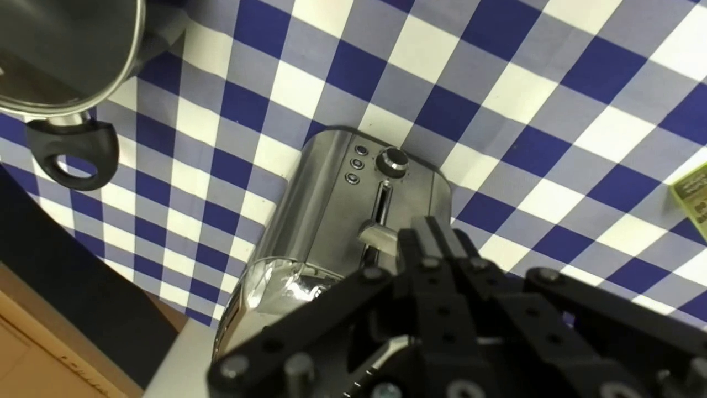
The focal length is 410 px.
The estimated width of the round knob is 0.028 meters.
